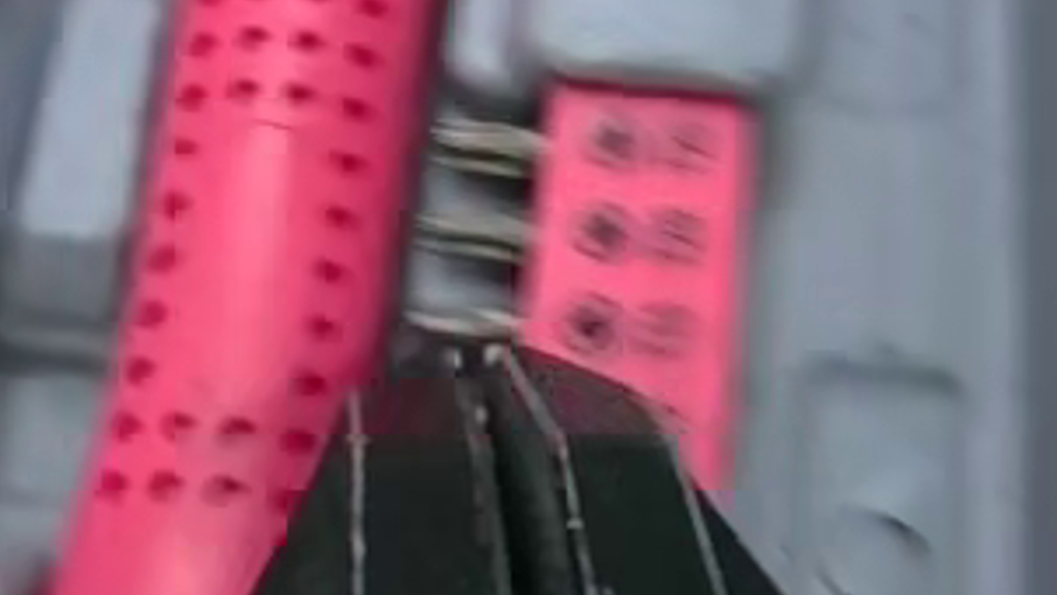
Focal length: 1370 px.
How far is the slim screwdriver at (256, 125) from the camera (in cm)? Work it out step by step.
Actual size ≈ 2.2 cm
Edge pixels: (162, 104), (414, 162)
Size in the image = sqrt((414 - 162)^2 + (162 - 104)^2) = 259 px
Depth = focal length * actual size / size in the image = 1370 * 2.2 / 259 = 11.6 cm
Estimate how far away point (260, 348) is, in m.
0.104
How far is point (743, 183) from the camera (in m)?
0.107
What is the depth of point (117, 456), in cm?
10.4
